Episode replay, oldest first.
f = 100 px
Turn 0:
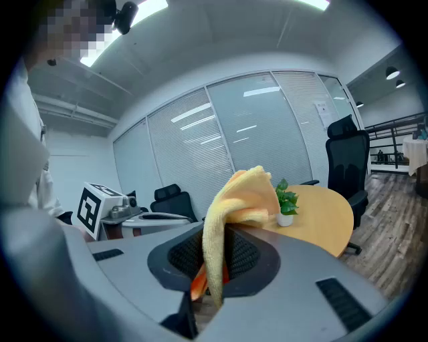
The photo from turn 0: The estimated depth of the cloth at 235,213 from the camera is 0.09m.
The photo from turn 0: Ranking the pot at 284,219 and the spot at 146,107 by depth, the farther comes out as the spot at 146,107.
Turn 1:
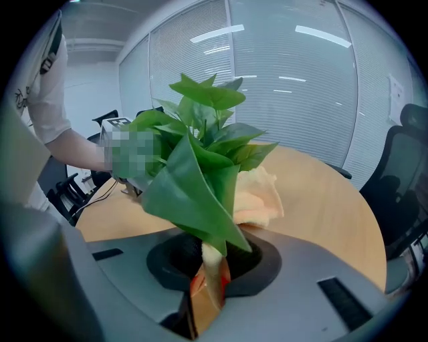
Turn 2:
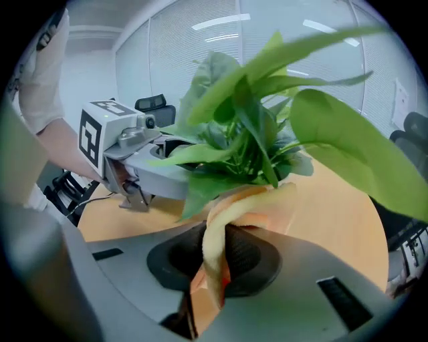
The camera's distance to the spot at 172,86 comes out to 0.85m.
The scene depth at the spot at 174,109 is 0.96m.
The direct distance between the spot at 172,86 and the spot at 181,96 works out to 0.16m.
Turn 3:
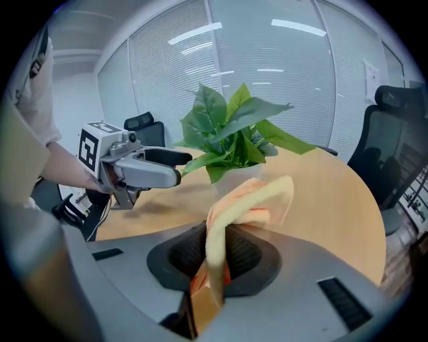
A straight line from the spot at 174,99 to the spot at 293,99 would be 1.13m long.
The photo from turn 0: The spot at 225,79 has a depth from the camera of 1.25m.
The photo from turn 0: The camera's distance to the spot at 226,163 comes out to 1.32m.
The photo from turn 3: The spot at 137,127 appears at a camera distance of 0.96m.
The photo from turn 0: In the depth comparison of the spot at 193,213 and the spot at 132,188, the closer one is the spot at 193,213.
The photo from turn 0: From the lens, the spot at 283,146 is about 1.22m away.
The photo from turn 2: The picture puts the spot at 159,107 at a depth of 0.94m.
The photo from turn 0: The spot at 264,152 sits 1.26m from the camera.
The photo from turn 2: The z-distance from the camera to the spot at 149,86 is 0.93m.
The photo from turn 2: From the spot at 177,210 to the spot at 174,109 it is 1.14m.
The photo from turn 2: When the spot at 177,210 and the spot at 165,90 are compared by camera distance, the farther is the spot at 165,90.
